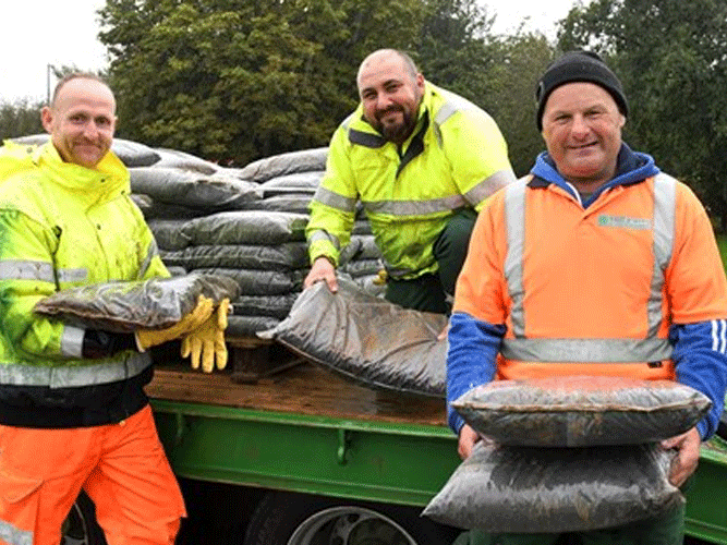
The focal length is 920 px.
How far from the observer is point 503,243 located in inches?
90.8

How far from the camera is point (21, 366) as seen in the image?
303cm

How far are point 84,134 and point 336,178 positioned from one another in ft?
3.54

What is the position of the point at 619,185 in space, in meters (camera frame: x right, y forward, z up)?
(0.62, 2.24, 0.21)

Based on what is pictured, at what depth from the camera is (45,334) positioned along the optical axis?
9.59ft

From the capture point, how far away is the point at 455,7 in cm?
4153

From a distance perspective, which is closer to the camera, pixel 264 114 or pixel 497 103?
pixel 264 114

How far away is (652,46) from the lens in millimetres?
28040

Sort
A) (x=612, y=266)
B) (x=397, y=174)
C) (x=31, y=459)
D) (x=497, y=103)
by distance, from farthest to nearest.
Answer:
(x=497, y=103), (x=397, y=174), (x=31, y=459), (x=612, y=266)

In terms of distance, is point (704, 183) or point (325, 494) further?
point (704, 183)

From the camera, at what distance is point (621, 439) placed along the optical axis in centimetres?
194

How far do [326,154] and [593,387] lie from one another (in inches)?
153

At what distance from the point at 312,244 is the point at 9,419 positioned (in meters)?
1.32

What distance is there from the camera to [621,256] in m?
2.19

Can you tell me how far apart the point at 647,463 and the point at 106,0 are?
34039mm

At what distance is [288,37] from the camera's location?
29.2 metres

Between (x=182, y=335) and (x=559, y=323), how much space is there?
1.57 meters

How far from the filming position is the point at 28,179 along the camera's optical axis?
10.2ft

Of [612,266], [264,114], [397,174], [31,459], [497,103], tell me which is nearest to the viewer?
[612,266]

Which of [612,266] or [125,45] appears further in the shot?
[125,45]

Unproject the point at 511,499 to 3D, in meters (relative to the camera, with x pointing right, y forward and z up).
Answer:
(0.32, 1.97, -0.49)

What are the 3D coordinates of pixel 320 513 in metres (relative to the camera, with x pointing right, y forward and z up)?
(-0.15, 3.32, -0.87)

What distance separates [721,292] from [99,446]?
2070 millimetres
